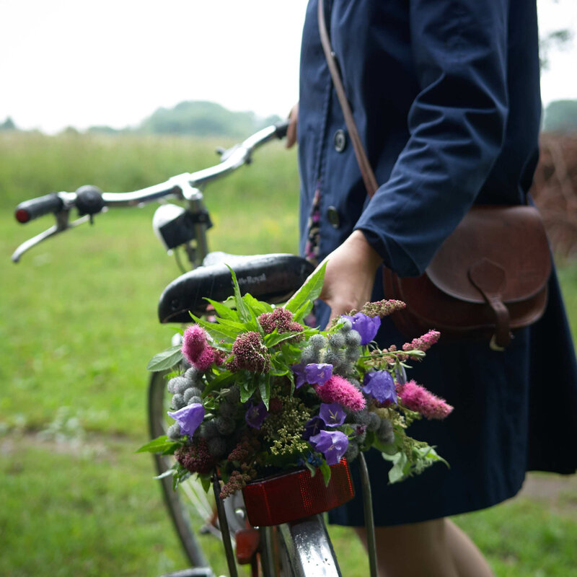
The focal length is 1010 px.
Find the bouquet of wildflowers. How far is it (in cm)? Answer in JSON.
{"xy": [291, 393], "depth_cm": 104.6}
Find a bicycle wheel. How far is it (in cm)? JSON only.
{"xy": [188, 492], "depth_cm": 190.2}
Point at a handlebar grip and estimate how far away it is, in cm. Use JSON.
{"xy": [38, 207], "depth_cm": 158.3}
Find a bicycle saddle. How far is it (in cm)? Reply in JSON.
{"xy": [220, 283], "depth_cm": 122.2}
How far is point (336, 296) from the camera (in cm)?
115.7
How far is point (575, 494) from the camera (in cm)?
236.7
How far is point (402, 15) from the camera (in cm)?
125.7
